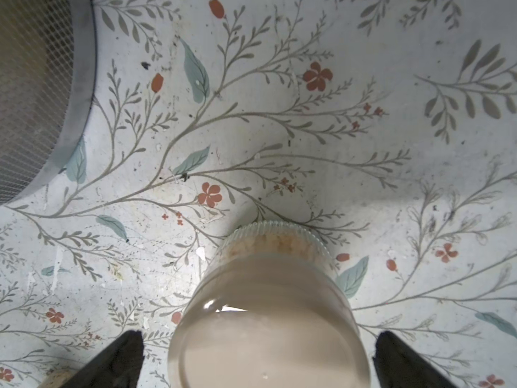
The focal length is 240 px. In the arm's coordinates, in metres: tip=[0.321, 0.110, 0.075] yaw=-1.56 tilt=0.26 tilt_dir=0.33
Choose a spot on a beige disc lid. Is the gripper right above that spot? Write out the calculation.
Beige disc lid: at (270, 361)
Where the gripper would land: (262, 345)
Error right in the picture ≈ 0.004 m
Error up in the picture ≈ -0.001 m
Picture right, in the arm's axes = (cos(yaw), sin(yaw)) = (cos(-1.56), sin(-1.56)) = (0.011, -1.000)
Picture up, in the arm's axes = (-sin(yaw), cos(yaw)) = (1.000, 0.011)
Move = error right · picture right + error up · picture up = 0.004 · (0.011, -1.000) + (-0.001) · (1.000, 0.011) = (-0.001, -0.004) m
Target = tip + move = (0.321, 0.110) + (-0.001, -0.004) = (0.320, 0.106) m
Distance to move = √((-0.001)² + (-0.004)²) = 0.004 m
Lined up (within 0.02 m)? 0.004 < 0.02, so yes
